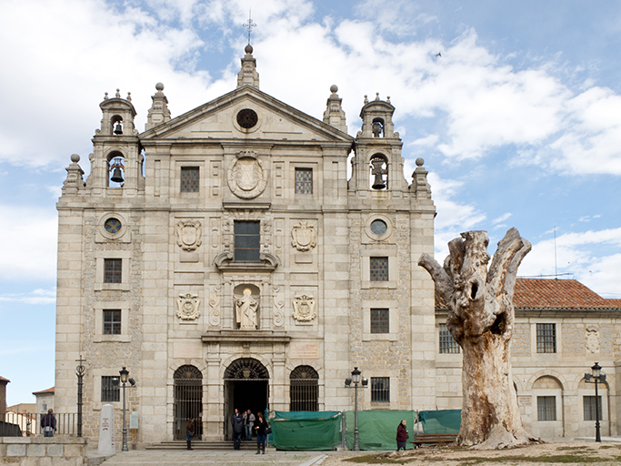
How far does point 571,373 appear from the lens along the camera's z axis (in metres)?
40.1

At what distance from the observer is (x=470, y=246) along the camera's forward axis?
2367 cm

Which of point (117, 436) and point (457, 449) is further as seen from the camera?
point (117, 436)

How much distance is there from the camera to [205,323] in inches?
1462

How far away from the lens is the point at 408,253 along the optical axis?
1504 inches

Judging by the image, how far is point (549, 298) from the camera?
135 ft

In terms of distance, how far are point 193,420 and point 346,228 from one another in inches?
445

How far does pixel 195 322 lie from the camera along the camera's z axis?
37.2m

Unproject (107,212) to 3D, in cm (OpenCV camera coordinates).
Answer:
(-961, -97, 3793)

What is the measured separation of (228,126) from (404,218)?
962 centimetres

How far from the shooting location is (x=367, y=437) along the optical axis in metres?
32.1

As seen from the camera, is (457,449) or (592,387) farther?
(592,387)

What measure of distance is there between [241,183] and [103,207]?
21.7ft

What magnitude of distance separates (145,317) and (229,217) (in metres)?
6.05

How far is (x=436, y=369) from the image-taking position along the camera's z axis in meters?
38.8

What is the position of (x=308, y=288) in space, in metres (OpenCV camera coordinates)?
(-0.09, 2.64, 37.75)

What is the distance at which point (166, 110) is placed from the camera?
39.4 metres

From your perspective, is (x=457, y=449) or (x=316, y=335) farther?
(x=316, y=335)

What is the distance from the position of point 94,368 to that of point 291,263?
1024 cm

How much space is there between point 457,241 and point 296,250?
14.7 meters

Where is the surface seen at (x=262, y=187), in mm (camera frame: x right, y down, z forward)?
(-2307, -2199, 38311)
